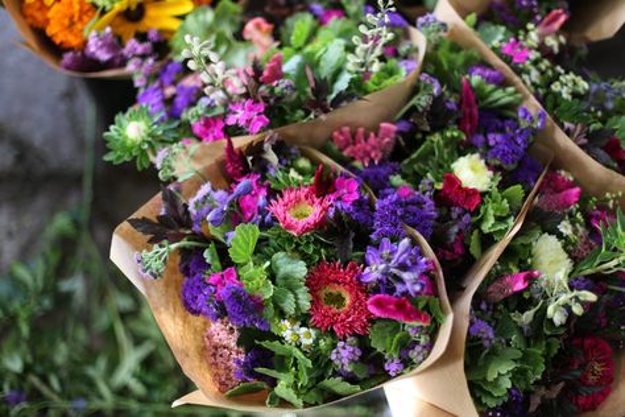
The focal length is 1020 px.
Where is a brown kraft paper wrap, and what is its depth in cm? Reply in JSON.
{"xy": [195, 326], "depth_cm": 83.2}
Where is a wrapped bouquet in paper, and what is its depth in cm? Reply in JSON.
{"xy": [284, 283], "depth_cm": 77.3}
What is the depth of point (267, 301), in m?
0.77
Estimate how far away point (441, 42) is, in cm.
92.8
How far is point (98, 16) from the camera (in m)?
0.95
